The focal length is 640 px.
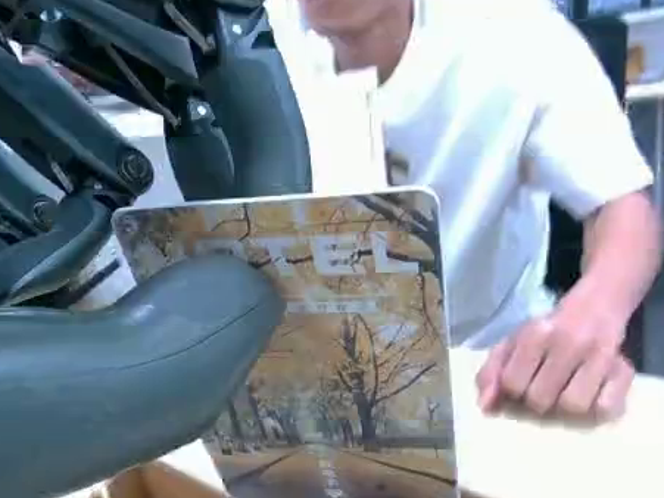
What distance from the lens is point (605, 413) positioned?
48.4 cm

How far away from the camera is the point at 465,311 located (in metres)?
0.927

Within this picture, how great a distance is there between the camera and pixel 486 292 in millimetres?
914

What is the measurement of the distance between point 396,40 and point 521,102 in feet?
0.541

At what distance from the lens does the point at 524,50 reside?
80.3 centimetres

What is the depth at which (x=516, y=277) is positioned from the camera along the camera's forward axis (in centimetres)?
91.2

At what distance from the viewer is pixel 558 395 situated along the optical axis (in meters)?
0.491

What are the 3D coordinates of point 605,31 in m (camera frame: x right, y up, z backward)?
(0.450, 0.363, -1.182)

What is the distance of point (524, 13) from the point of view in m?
0.813

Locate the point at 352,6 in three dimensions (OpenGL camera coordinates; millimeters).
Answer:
(20, 271, -744)

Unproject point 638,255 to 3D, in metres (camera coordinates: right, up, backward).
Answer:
(0.299, -0.008, -0.696)

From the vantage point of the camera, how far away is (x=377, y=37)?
2.613 ft

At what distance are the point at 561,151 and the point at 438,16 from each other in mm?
221

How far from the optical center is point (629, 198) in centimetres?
76.6
